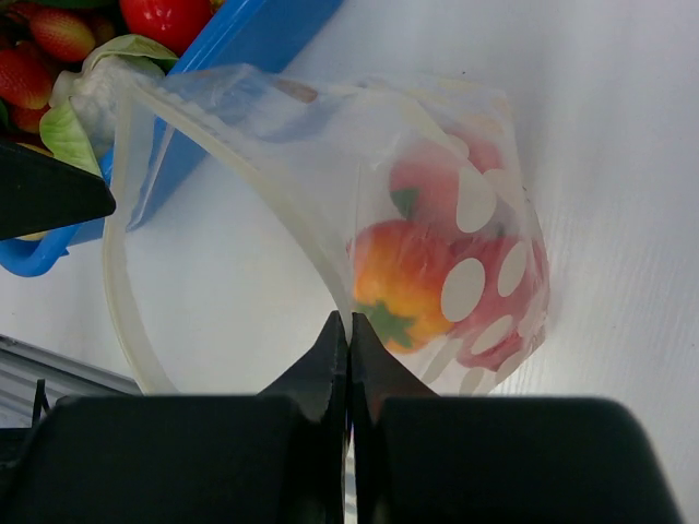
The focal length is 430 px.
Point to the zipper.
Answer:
[127,328]

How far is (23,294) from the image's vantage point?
547 millimetres

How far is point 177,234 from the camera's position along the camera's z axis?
44.7 cm

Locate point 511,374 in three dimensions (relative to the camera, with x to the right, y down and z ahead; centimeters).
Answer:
(12.8, 8.8, 34.6)

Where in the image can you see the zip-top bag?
(482, 273)

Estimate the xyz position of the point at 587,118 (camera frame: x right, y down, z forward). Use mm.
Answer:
(168, -107, 306)

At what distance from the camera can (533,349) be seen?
13.03 inches

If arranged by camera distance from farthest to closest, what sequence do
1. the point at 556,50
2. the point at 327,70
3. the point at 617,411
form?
the point at 327,70
the point at 556,50
the point at 617,411

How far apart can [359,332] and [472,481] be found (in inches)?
3.60

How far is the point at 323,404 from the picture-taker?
7.3cm

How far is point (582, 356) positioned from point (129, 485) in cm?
35.8

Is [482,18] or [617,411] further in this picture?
[482,18]

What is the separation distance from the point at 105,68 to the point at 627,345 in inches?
17.21

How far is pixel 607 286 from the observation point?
12.40 inches

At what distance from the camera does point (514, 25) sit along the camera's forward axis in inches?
12.37

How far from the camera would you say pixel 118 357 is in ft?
1.646

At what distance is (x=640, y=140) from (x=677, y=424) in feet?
0.683

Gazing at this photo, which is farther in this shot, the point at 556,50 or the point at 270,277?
the point at 270,277

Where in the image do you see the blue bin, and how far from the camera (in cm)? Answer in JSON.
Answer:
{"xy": [262, 33], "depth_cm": 29.8}

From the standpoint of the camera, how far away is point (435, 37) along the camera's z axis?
13.17 inches
